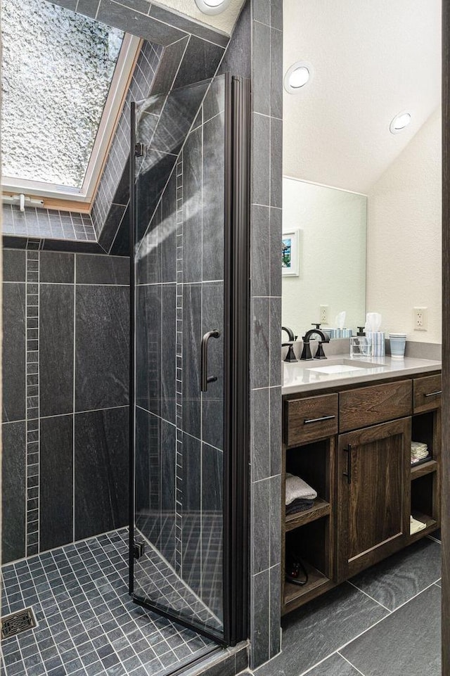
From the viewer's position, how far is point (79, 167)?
6.48 ft

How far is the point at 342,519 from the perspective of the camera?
70.7 inches

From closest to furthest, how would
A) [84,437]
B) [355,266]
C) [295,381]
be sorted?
[295,381] < [84,437] < [355,266]

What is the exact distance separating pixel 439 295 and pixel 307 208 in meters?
0.89

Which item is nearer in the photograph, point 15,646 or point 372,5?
point 15,646

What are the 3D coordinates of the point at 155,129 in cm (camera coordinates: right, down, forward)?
(-25, -74, 157)

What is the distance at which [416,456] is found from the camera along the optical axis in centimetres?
220

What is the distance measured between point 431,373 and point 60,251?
6.23ft

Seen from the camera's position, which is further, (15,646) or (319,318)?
(319,318)

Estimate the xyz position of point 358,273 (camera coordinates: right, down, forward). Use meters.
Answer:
(0.83, -0.40, 2.74)

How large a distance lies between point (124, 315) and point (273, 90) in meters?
1.30

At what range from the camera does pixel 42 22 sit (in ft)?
5.13

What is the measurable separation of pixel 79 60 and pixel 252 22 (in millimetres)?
721

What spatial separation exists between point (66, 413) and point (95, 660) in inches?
41.1

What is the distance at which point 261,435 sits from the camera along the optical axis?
1.48 m

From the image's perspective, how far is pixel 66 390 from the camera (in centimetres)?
216

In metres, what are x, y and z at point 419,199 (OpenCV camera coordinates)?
(1.11, -0.79, 2.52)

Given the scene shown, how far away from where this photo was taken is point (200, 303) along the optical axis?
1522 millimetres

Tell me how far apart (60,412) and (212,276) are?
116cm

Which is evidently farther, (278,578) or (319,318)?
(319,318)

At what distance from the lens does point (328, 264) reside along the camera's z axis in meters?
2.55

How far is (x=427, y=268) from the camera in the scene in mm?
2508

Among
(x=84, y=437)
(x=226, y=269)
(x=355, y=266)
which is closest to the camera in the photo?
(x=226, y=269)
